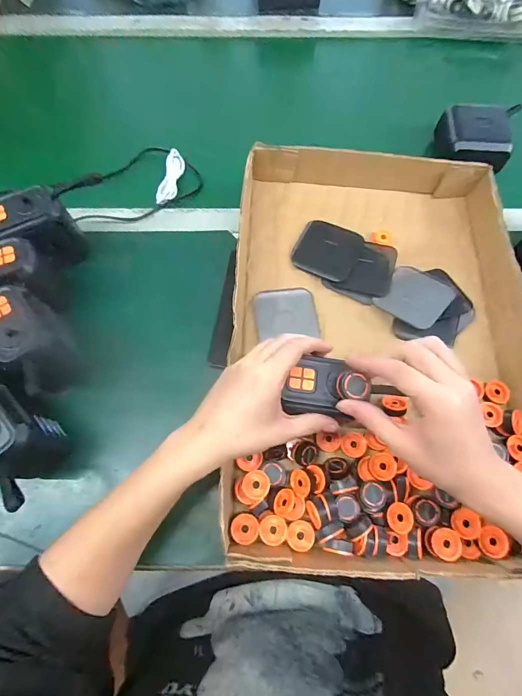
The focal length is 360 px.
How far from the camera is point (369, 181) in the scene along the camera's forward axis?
482 millimetres

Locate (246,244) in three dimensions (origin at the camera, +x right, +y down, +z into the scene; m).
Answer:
(-0.019, -0.130, 0.455)

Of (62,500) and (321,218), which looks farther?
(321,218)

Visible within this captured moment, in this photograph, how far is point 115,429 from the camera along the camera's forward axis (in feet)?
1.288

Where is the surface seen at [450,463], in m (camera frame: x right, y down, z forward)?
(0.136, 0.083, 0.259)

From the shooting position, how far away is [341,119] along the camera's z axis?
2.776 ft

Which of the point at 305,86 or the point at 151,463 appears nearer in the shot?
the point at 151,463

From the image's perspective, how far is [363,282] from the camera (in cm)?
44.0

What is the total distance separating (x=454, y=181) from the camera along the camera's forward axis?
0.468 meters

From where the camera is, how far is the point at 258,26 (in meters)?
0.655

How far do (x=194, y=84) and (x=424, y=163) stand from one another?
595mm

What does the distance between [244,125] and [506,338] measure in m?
0.769

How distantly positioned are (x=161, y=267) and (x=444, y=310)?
0.344 meters

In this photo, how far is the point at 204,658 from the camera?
368mm

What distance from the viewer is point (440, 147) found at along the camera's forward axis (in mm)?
531

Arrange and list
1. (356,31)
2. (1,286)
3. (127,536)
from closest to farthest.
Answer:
(127,536)
(1,286)
(356,31)

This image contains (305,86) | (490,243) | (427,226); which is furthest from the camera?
(305,86)

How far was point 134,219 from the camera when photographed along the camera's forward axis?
0.491 m

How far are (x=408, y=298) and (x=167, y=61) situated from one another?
725 mm

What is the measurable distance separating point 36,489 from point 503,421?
1.590ft

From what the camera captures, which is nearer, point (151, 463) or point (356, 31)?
point (151, 463)

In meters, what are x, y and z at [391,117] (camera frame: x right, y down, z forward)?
(0.296, -0.522, 0.814)

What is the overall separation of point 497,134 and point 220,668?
71.6 centimetres
